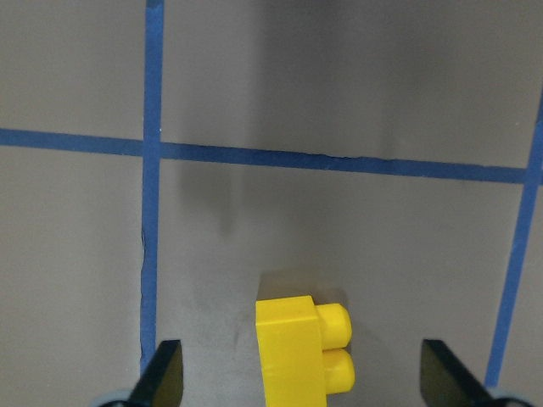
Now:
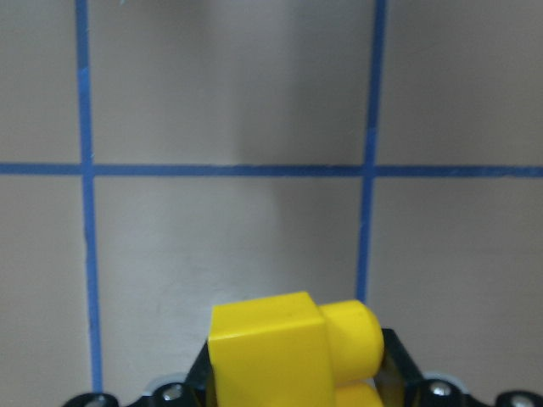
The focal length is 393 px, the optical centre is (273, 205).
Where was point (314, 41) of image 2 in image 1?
out of view
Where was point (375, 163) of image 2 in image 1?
out of view
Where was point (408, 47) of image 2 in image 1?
out of view
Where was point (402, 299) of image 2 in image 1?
out of view
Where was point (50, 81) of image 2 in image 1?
out of view
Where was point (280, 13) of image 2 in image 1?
out of view
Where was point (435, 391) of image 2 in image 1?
on the gripper
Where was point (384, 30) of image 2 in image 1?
out of view
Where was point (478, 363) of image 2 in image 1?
out of view
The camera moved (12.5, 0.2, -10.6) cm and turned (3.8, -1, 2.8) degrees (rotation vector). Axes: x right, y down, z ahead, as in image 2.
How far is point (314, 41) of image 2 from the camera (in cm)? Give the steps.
Same point in image 1: out of view, so can't triangulate
Depth by eye ≈ 33.1 cm
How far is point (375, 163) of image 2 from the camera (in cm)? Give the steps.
Same point in image 1: out of view, so can't triangulate
Depth by eye ≈ 34.6 cm
